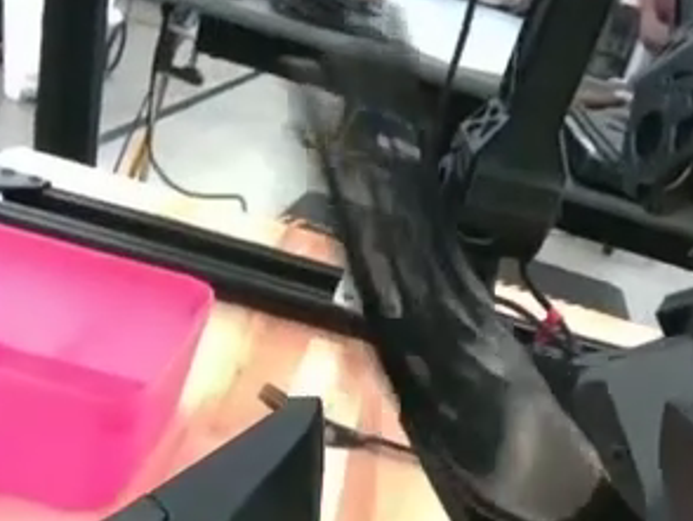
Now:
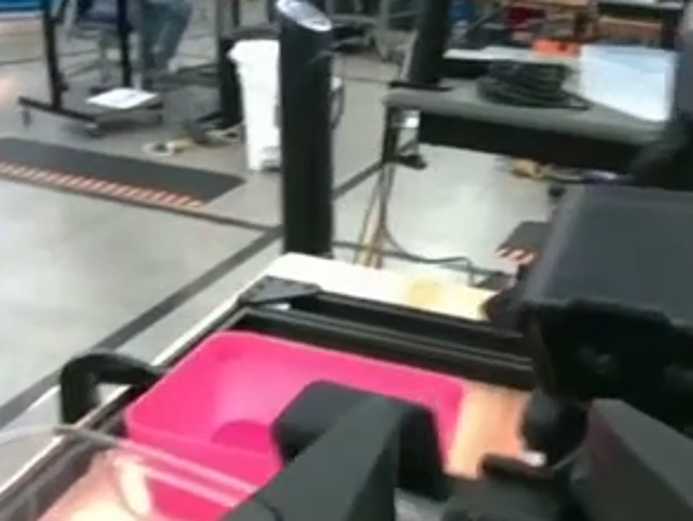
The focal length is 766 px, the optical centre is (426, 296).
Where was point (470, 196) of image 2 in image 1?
[255, 161]
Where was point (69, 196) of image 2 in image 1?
out of view
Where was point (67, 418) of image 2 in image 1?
out of view
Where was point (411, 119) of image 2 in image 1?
[190, 22]
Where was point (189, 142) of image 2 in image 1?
out of view
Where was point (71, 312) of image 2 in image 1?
out of view
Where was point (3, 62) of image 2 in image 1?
out of view
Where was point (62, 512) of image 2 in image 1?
out of view
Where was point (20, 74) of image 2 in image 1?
out of view
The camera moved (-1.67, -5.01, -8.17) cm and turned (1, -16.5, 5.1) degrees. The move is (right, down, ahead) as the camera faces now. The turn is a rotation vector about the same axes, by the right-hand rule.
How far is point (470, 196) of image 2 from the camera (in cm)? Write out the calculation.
Same point in image 1: (255, 161)
Lens distortion: small
With the camera's turn undone = (255, 161) rotated by (-1, 16.5, -5.1) degrees = (468, 183)
Parallax in y = 183 - 196 = -13 px
Pixels from centre = 183 - 296 = -113 px
Depth = (focal length · move down - pixels from centre · move ahead) / parallax = (766 · (-5.01) - (-113) · (-8.17)) / (-13) = (-3837.66 - 923.21) / (-13) = -4760.87 / (-13) = 366.2 cm
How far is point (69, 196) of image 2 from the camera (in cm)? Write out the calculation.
Same point in image 1: out of view, so can't triangulate
Estimated depth ≈ 322.4 cm
